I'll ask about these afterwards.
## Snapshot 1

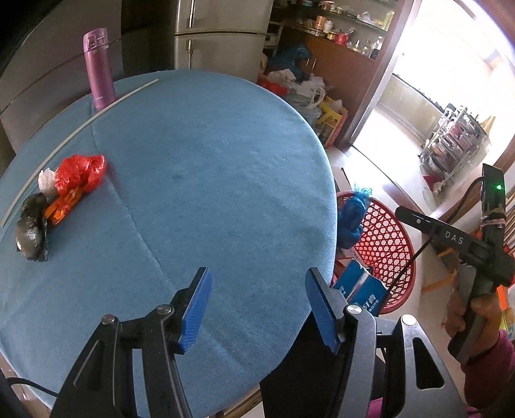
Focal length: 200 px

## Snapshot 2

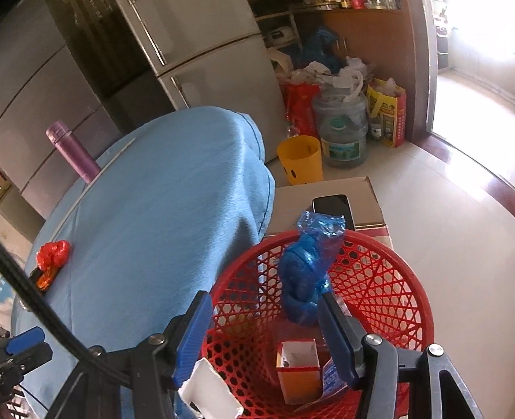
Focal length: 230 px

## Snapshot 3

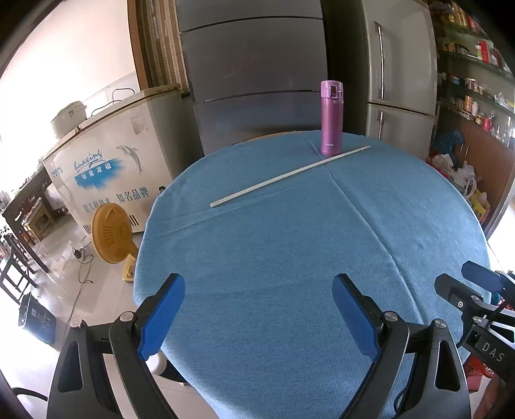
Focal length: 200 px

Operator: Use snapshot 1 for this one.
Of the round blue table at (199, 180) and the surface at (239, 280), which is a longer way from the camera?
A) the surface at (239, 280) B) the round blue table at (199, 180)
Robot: B) the round blue table at (199, 180)
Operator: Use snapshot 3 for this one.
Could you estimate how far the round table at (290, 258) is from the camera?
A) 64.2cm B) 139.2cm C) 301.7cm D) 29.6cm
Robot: D) 29.6cm
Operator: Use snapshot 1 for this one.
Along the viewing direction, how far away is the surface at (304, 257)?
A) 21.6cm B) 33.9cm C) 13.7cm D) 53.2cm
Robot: A) 21.6cm
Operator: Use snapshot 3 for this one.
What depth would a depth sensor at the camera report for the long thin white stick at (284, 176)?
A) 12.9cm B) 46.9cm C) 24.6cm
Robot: B) 46.9cm
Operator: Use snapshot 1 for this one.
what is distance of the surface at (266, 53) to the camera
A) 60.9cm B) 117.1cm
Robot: B) 117.1cm
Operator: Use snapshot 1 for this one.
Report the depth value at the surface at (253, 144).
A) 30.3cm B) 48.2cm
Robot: A) 30.3cm
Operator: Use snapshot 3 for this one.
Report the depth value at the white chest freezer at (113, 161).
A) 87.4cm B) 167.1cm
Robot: A) 87.4cm
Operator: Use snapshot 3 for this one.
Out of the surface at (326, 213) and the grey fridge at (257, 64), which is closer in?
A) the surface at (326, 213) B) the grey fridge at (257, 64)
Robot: A) the surface at (326, 213)
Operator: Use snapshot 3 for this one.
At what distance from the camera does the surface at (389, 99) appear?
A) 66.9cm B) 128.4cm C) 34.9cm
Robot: A) 66.9cm
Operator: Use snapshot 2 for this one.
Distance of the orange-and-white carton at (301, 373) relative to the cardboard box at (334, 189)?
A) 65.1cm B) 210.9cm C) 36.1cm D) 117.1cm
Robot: C) 36.1cm
